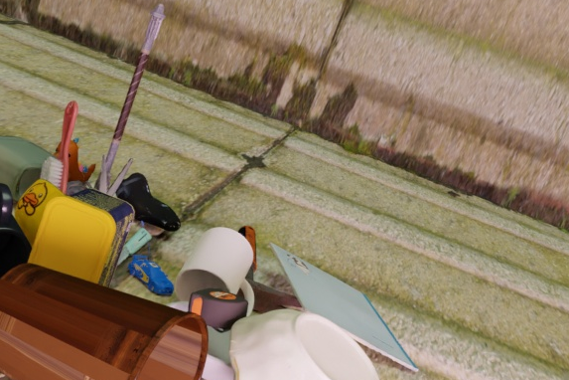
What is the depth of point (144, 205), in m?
1.372
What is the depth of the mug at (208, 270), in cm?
113.5
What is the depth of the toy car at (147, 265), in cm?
116.4
